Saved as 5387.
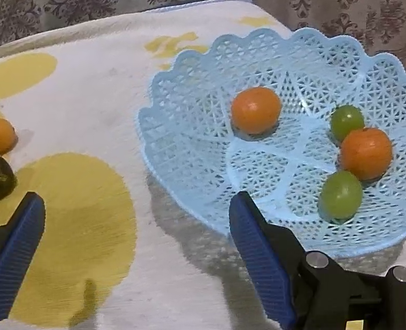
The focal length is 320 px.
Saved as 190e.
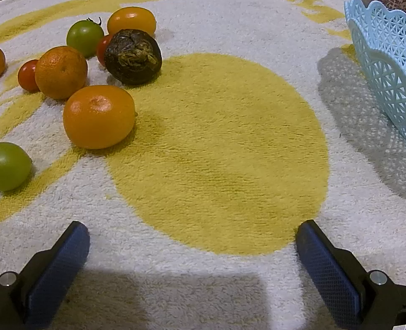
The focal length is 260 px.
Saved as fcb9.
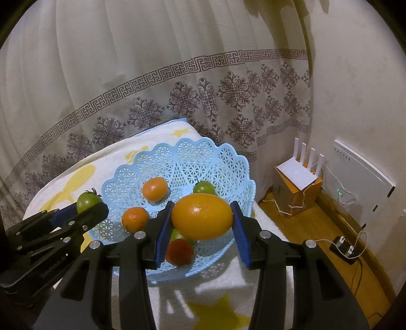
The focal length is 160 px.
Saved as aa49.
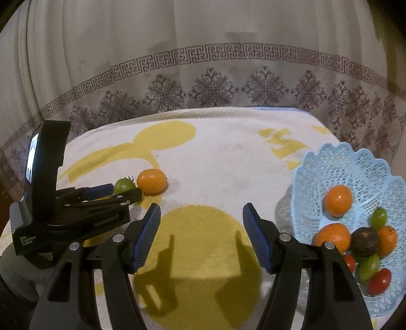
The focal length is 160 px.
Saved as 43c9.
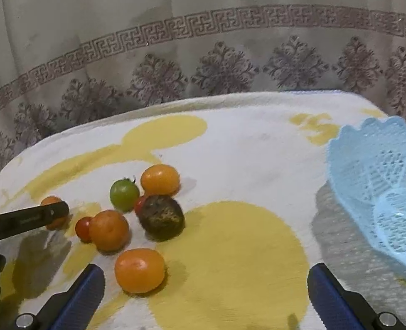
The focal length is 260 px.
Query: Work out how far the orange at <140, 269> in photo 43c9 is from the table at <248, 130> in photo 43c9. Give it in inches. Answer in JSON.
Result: {"estimate_in": 10.1}
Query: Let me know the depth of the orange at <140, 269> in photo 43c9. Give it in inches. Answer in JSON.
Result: {"estimate_in": 6.9}
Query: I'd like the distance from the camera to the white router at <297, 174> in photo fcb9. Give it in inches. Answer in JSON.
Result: {"estimate_in": 29.6}
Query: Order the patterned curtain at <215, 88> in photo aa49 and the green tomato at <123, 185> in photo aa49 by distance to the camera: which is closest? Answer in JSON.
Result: {"estimate": "green tomato"}
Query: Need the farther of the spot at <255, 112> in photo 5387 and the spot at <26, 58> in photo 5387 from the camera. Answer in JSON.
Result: {"estimate": "spot at <26, 58> in photo 5387"}
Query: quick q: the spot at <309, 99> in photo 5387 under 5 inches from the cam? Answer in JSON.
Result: {"estimate": false}
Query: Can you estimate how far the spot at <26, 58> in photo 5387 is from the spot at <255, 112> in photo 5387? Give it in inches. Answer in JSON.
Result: {"estimate_in": 14.8}
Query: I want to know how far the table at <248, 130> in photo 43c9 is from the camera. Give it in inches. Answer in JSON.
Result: {"estimate_in": 14.5}
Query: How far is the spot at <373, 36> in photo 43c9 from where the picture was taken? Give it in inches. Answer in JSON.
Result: {"estimate_in": 16.9}
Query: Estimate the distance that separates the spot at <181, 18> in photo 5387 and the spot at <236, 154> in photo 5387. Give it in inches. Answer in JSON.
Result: {"estimate_in": 10.1}
